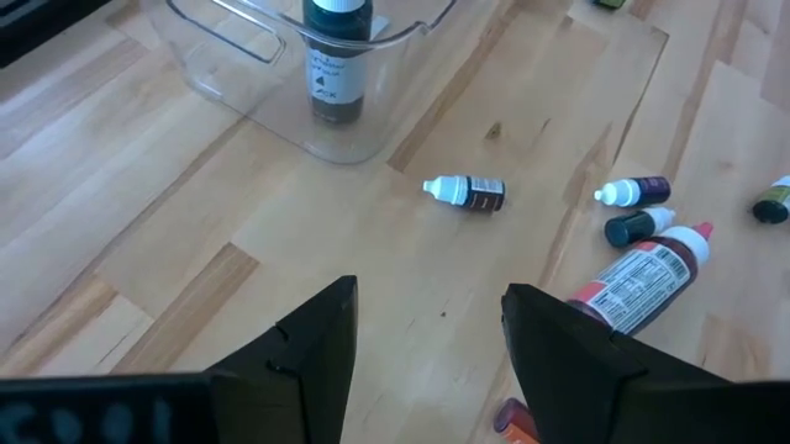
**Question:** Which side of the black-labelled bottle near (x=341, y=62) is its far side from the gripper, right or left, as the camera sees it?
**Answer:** left

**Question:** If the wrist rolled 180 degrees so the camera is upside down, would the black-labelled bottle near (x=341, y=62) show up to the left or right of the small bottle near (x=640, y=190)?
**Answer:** right

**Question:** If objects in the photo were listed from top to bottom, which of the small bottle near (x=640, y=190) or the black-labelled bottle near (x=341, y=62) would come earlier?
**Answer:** the black-labelled bottle

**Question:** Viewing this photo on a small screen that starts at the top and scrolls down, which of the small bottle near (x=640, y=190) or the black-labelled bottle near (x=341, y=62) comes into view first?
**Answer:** the black-labelled bottle

